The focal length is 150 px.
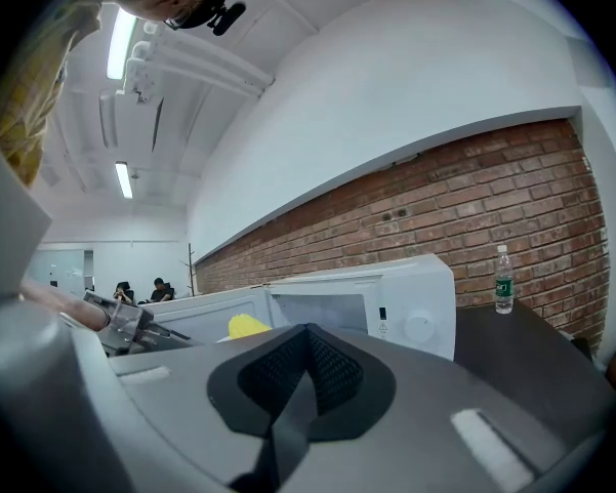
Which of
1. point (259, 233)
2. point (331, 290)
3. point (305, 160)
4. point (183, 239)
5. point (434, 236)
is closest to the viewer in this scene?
point (331, 290)

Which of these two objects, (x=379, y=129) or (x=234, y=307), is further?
(x=379, y=129)

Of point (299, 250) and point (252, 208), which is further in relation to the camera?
point (252, 208)

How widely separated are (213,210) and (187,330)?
1983mm

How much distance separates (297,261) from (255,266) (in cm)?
56.2

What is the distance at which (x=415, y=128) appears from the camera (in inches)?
17.28

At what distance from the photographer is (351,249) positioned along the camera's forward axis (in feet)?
2.58

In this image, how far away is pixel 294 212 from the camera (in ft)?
3.45

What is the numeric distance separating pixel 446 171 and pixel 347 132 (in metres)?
0.47

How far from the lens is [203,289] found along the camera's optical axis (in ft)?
9.80

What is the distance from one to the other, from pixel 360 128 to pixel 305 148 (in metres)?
0.33

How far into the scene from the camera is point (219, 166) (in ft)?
5.85

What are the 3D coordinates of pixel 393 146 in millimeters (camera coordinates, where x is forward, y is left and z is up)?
(507, -335, 401)

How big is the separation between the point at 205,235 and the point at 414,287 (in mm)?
2642

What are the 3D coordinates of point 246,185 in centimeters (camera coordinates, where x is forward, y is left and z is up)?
(124.9, 53.4, 53.5)

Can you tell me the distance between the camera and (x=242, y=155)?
1.33 metres

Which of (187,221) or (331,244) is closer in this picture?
(331,244)

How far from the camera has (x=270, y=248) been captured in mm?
1251

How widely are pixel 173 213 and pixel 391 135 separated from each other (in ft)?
15.87

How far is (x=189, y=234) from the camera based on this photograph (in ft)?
10.62

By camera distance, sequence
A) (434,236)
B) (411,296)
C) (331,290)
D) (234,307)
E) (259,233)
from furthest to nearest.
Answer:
(259,233), (434,236), (234,307), (331,290), (411,296)

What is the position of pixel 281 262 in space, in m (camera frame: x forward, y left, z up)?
(1.158, 0.202, -0.124)

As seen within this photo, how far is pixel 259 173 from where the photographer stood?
3.640ft
